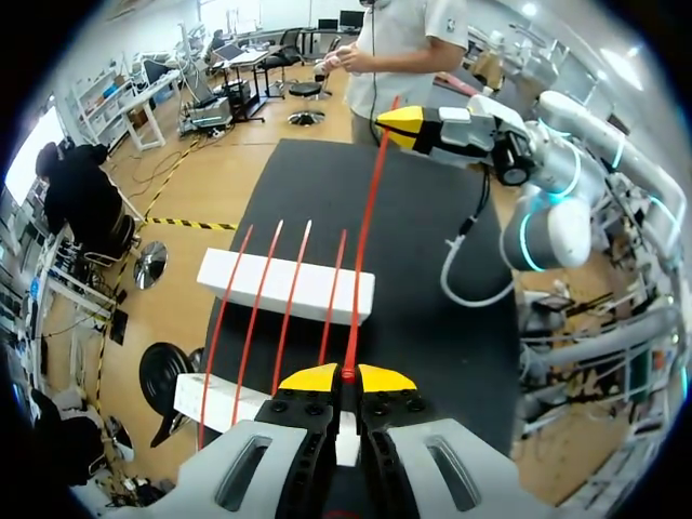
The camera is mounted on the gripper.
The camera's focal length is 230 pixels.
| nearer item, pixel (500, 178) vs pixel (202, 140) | Pixel (500, 178) |
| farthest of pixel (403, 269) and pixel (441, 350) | Pixel (403, 269) |
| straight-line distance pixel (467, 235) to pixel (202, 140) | 255.6 cm |
